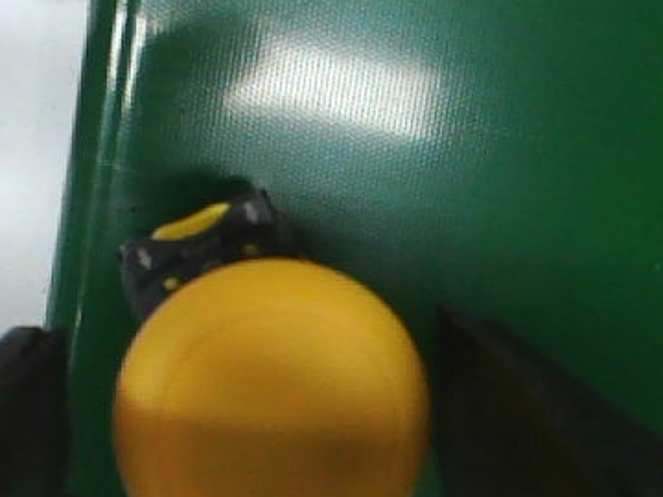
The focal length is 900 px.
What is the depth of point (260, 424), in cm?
10.8
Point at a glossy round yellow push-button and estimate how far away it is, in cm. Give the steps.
Pixel: (269, 433)
Endpoints: (115, 420), (428, 420)
Apparent span = 428 - 115 = 313 px
Physical span ≈ 3.9 cm
Distance from the camera = focal length · physical span / apparent span = 900 · 3.9 / 313 = 11.2 cm
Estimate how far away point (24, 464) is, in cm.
10.1
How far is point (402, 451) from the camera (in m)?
0.110
